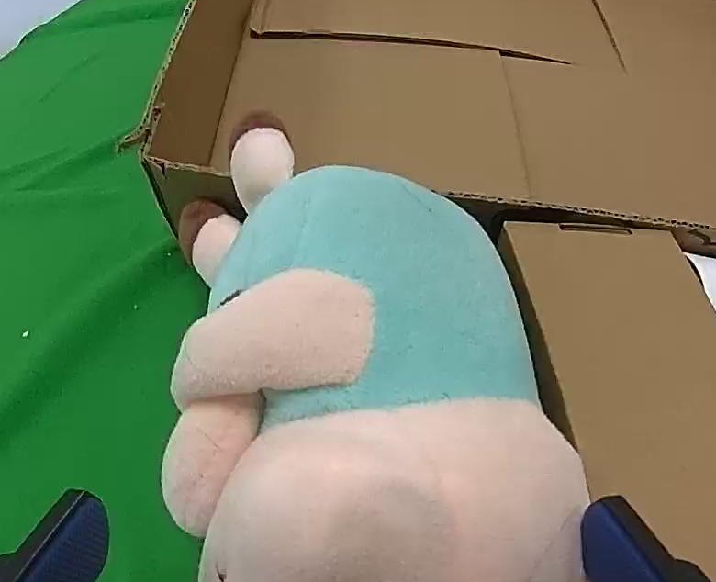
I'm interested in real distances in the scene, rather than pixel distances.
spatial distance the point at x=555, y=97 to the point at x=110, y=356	26.2 cm
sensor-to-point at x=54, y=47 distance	45.8 cm
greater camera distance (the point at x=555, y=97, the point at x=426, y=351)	The point at x=555, y=97
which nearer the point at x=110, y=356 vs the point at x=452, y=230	The point at x=452, y=230
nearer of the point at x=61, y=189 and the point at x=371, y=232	The point at x=371, y=232
